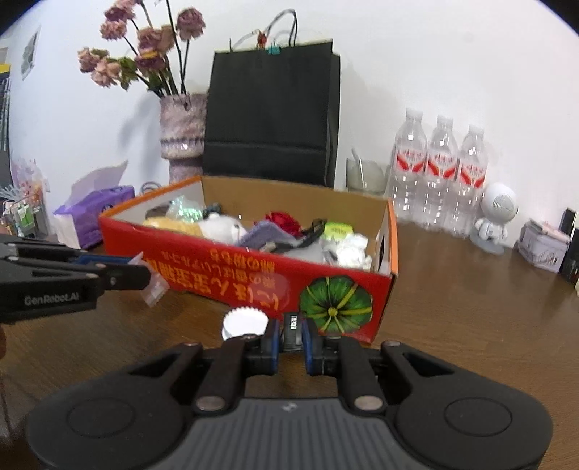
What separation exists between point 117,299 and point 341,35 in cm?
61.3

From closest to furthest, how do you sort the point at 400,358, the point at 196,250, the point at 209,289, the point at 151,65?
the point at 400,358 → the point at 196,250 → the point at 209,289 → the point at 151,65

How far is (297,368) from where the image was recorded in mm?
199

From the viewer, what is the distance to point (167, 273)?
0.854 ft

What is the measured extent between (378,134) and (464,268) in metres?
0.314

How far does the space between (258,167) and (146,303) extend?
1.110ft

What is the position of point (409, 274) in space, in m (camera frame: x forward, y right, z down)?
(0.333, 0.158, 0.019)

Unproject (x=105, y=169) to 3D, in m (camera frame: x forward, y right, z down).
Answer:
(0.336, -0.296, -0.147)

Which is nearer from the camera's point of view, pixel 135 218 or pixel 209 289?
pixel 209 289

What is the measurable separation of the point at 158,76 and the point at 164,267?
20.65 inches

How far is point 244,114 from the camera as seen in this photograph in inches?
17.83

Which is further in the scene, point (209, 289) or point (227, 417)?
point (209, 289)

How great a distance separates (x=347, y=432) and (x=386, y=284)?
0.503 feet

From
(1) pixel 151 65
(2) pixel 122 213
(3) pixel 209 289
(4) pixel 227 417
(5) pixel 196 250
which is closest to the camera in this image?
(4) pixel 227 417

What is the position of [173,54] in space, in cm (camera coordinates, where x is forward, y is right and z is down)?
(49.1, -30.2, -53.2)

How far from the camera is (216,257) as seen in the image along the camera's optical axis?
0.223m

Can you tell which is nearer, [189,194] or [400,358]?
[400,358]

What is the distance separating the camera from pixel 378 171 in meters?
0.500

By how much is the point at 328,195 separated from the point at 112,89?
0.885 meters

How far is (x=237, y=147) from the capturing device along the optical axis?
0.484 m

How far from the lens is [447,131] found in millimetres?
402

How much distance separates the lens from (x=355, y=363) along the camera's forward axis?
0.076 m

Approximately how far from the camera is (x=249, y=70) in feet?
1.368
